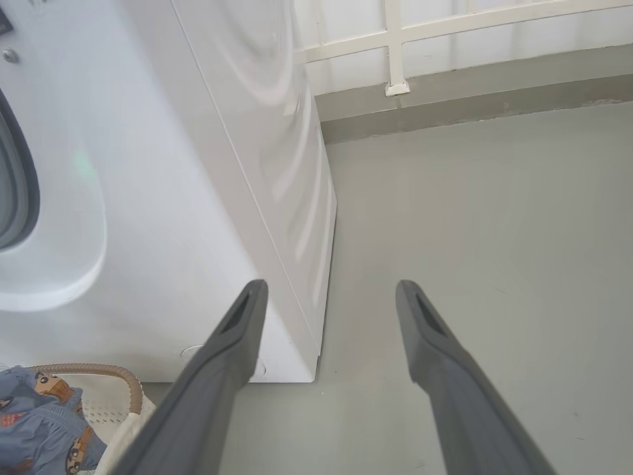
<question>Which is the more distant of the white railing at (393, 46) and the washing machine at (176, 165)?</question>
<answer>white railing</answer>
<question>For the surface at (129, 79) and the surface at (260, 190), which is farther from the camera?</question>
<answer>surface at (260, 190)</answer>
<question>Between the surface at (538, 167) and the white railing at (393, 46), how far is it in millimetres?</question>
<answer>461</answer>
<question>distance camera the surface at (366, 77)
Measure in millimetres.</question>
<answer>912</answer>
